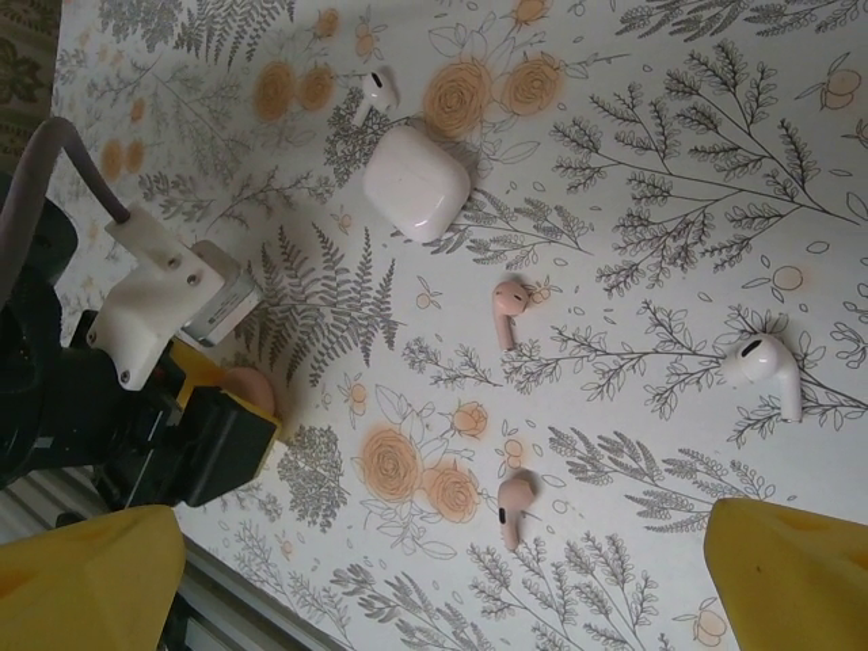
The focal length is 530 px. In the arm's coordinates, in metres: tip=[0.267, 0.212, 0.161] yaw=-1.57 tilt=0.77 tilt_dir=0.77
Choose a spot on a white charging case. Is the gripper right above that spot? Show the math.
White charging case: at (417, 183)
Going straight down, the gripper lands at: (643, 436)
Error right in the image: about -0.094 m
Error up in the image: about 0.118 m
Image right, in the arm's axes = (cos(yaw), sin(yaw)) = (cos(-1.57), sin(-1.57)) = (0.001, -1.000)
Image up, in the arm's axes = (-sin(yaw), cos(yaw)) = (1.000, 0.001)
Move = error right * image right + error up * image up = -0.094 * (0.001, -1.000) + 0.118 * (1.000, 0.001) = (0.118, 0.094) m
Goal = tip + move = (0.267, 0.212) + (0.118, 0.094) = (0.385, 0.306) m
Length of the move = sqrt(0.118^2 + 0.094^2) = 0.151 m
Lined up (within 0.02 m)? 0.151 >= 0.02, so no
